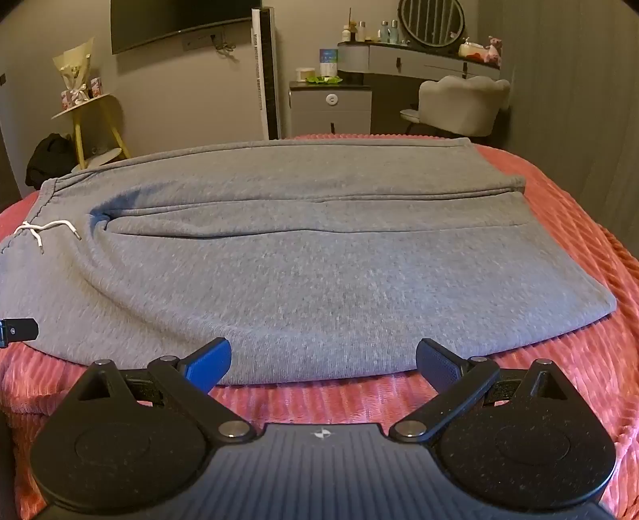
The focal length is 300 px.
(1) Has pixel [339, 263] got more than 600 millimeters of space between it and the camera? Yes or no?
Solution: No.
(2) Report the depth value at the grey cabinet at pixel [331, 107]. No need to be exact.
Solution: About 1323 millimeters.
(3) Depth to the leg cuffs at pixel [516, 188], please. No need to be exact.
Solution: About 421 millimeters.
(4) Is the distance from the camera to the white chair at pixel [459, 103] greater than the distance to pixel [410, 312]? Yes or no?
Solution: Yes.
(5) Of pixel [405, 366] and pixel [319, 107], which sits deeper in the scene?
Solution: Pixel [319, 107].
